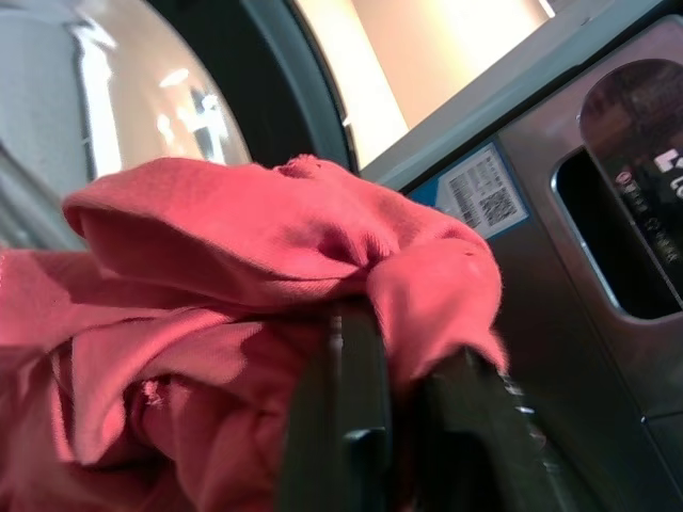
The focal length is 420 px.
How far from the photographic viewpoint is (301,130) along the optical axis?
0.682 ft

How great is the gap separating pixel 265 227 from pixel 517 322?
188 millimetres

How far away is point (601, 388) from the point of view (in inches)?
8.35

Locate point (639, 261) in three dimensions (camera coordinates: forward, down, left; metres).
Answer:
(0.202, 0.001, -0.147)

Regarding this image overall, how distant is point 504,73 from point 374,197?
0.17 metres

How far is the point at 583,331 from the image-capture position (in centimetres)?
21.9

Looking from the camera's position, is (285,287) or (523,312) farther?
(523,312)

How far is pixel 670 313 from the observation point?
7.64 inches

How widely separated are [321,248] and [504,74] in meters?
0.19

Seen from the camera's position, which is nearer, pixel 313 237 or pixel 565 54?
pixel 313 237

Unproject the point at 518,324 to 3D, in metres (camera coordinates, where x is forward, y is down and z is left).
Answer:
(0.242, 0.038, -0.104)

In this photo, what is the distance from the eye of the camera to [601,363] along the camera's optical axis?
212 mm

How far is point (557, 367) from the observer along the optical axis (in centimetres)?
22.7

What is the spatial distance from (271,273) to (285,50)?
13.9cm

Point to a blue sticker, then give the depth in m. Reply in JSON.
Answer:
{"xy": [476, 191], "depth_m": 0.263}

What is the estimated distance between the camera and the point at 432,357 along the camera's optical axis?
0.08m

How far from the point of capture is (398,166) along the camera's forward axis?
0.28 m

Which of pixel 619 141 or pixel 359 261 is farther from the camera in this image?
pixel 619 141

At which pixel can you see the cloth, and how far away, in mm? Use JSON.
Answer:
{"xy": [266, 244], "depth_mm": 106}
